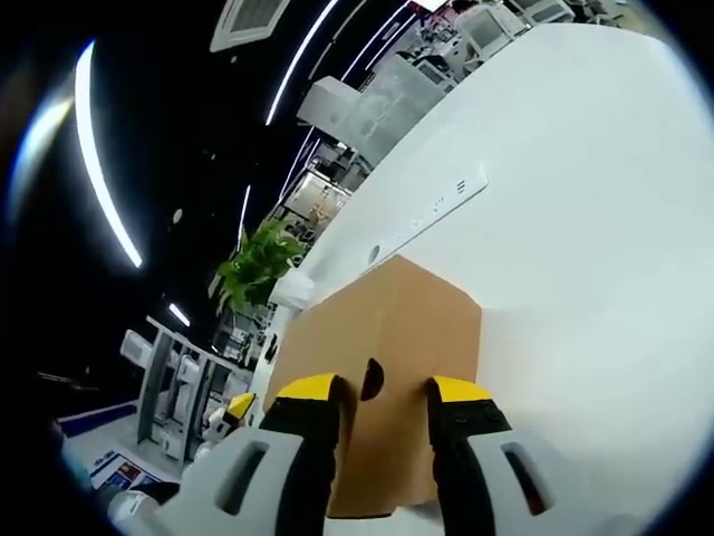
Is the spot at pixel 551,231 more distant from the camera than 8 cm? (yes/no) yes
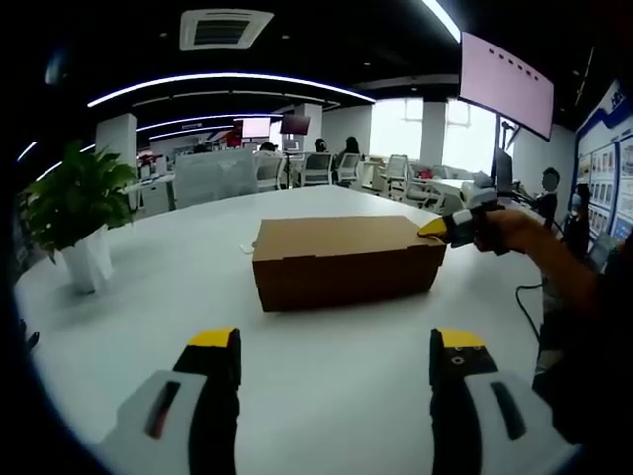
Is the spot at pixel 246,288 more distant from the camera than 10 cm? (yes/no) yes
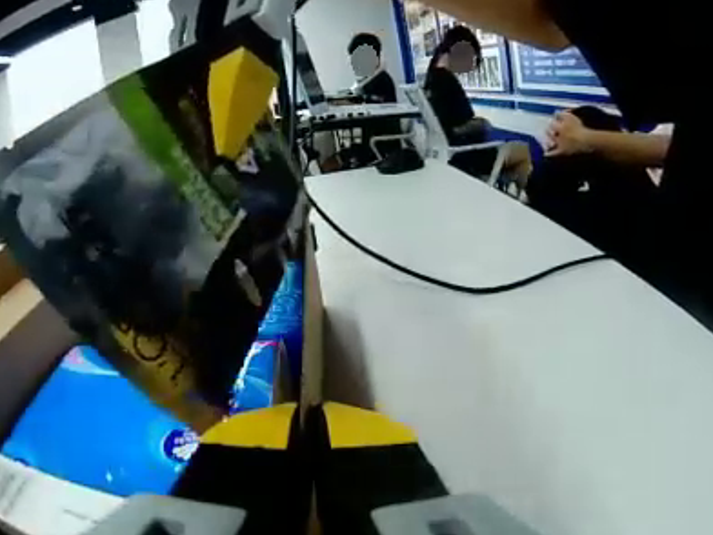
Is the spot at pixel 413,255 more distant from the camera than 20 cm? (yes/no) yes
